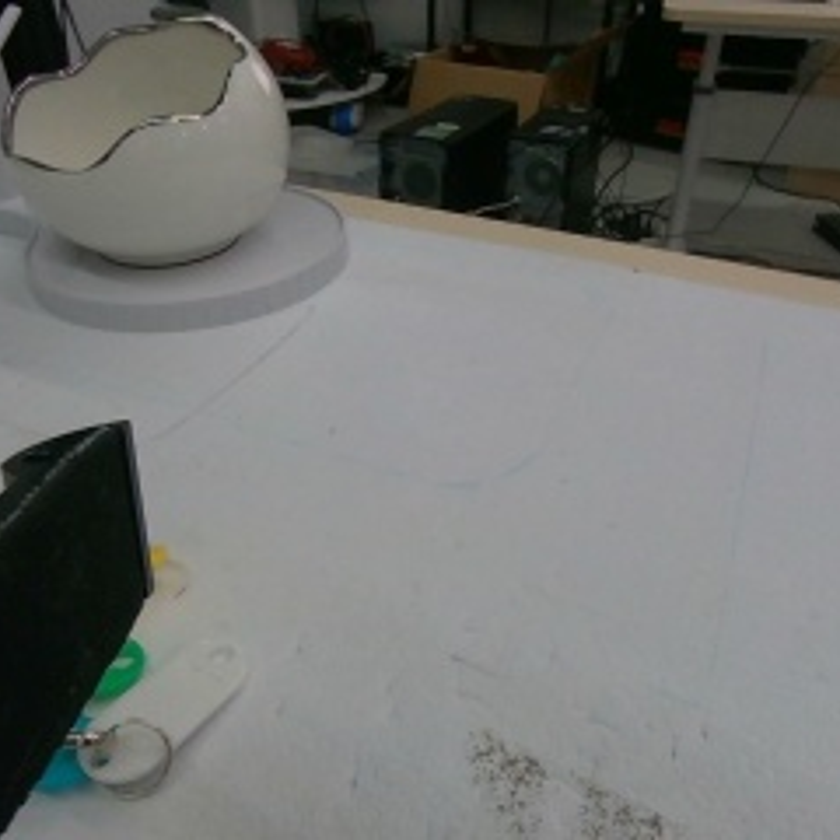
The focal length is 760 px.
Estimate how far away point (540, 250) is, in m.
0.443
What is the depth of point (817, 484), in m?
0.266
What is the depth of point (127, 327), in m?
0.349
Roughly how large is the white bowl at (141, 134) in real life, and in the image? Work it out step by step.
Actual size ≈ 12.3 cm
Opposite edges: (36, 214), (271, 81)
Size in pixels = √((271 - 36)² + (214 - 81)²) = 270 px
